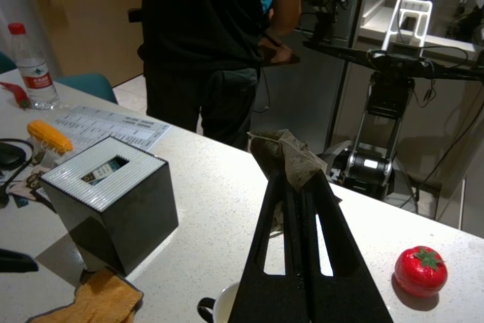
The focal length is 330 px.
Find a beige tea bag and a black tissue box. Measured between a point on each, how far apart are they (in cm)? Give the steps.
Beige tea bag: at (288, 153), depth ≈ 11.3 cm
Black tissue box: at (111, 203), depth ≈ 44.8 cm
Gap across the image ≈ 22.6 cm
Depth gap = 44.8 - 11.3 = 33.5 cm
Total distance = √(gap across the image² + depth gap²) = √(22.6² + 33.5²) = 40.4 cm
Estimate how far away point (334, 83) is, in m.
1.529
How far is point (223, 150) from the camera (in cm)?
78.0
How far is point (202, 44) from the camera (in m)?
0.959
